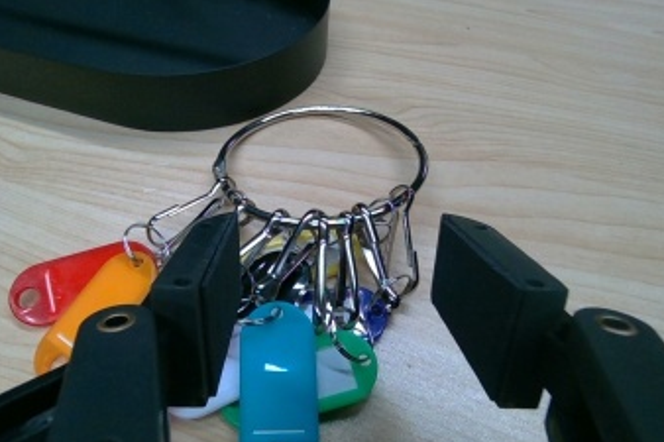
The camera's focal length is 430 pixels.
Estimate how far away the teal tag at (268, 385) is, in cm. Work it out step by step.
Physical size ~ 2.1 cm
Edge pixels: (240, 385), (317, 385)
Size in pixels = 317 - 240 = 77 px
Depth = focal length * physical size / size in pixels = 430 * 2.1 / 77 = 11.7 cm
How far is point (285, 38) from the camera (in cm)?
24.7
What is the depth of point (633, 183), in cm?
18.4
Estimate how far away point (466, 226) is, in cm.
8.8
